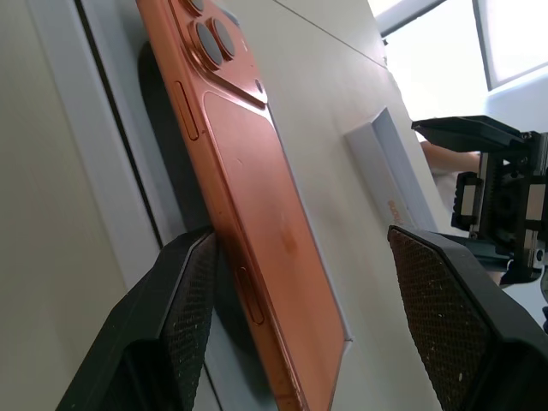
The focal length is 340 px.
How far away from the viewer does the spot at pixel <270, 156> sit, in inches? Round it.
Maybe 6 inches.
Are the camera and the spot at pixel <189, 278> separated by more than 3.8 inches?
No.
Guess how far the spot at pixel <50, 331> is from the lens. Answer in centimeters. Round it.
The spot at pixel <50, 331> sits about 9 centimeters away.
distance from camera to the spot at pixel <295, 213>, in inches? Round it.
The depth is 6 inches.
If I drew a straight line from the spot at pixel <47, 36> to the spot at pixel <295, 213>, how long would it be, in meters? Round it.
Around 0.12 meters, point to point.
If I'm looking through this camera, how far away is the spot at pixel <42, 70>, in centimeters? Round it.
11 centimeters, roughly.
